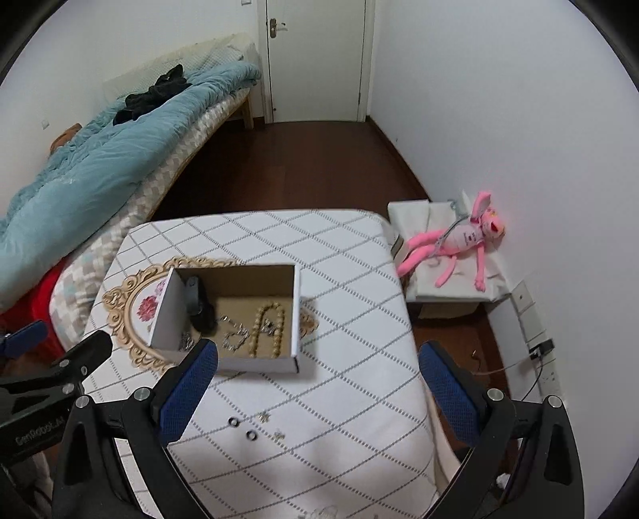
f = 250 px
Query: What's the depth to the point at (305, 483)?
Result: The camera is 20.4 cm from the point at (305, 483).
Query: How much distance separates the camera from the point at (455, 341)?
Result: The point at (455, 341) sits about 74.8 cm away.
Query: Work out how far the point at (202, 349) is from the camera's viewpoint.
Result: Estimated at 9.0 cm.
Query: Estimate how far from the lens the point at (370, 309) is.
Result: Depth: 34.6 cm.
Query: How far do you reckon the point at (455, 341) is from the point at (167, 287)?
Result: Somewhere around 86.0 cm.
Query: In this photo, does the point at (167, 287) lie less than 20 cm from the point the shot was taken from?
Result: nope
